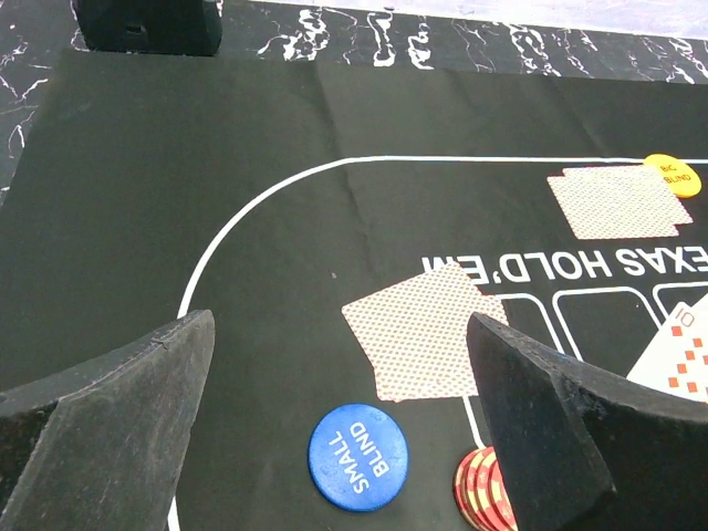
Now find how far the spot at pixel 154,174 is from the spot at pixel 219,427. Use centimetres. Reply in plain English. Roughly 17.8 cm in a straight line.
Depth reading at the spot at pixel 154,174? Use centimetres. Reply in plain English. I'd estimate 29.3 cm.
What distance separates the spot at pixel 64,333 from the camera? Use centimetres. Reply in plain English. It's roughly 22.5 cm from the lens.
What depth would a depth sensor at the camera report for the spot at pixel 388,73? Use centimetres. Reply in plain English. It's roughly 39.9 cm from the lens.
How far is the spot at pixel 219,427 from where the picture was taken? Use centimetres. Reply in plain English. The spot at pixel 219,427 sits about 21.0 cm away.
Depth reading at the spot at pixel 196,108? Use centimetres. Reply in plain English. I'd estimate 33.6 cm.
